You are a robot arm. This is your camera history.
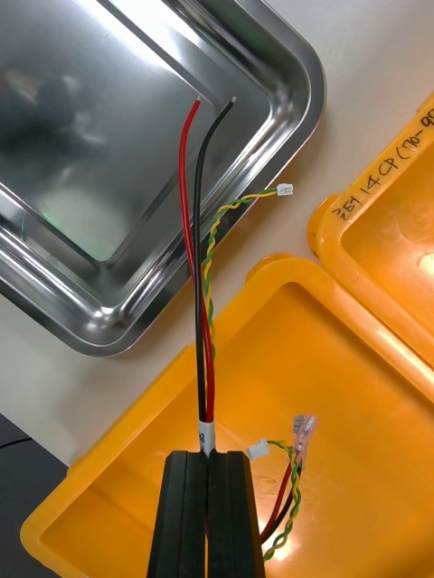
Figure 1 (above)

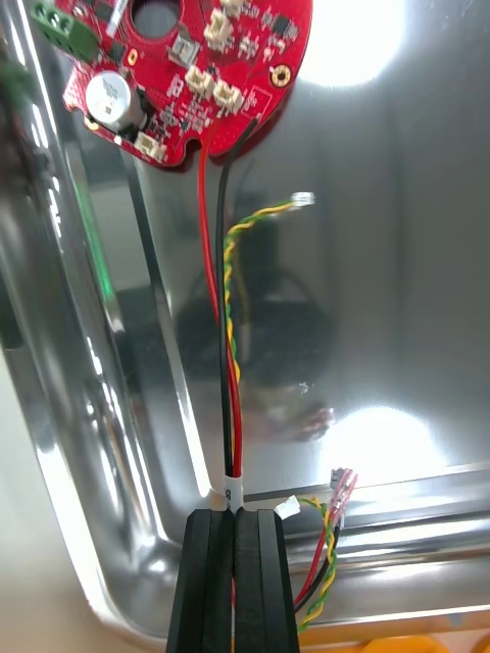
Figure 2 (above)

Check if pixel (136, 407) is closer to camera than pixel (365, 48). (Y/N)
N
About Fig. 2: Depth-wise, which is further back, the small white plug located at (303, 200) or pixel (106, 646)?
Measured from the camera, the farther of the small white plug located at (303, 200) and pixel (106, 646) is pixel (106, 646).
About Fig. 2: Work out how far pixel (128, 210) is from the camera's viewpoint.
The depth of pixel (128, 210) is 159 mm.
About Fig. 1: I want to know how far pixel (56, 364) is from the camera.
The camera is separated from pixel (56, 364) by 308 mm.
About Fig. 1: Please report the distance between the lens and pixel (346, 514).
The camera is separated from pixel (346, 514) by 317 mm.
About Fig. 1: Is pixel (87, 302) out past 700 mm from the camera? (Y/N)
N
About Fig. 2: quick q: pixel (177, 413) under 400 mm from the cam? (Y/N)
Y
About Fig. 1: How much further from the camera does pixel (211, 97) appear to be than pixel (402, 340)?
Depth-wise, pixel (211, 97) exceeds pixel (402, 340) by 34 mm.
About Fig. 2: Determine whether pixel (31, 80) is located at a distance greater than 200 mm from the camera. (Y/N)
N
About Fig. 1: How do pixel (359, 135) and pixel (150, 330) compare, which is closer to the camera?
Of pixel (359, 135) and pixel (150, 330), the camera is closer to pixel (359, 135).
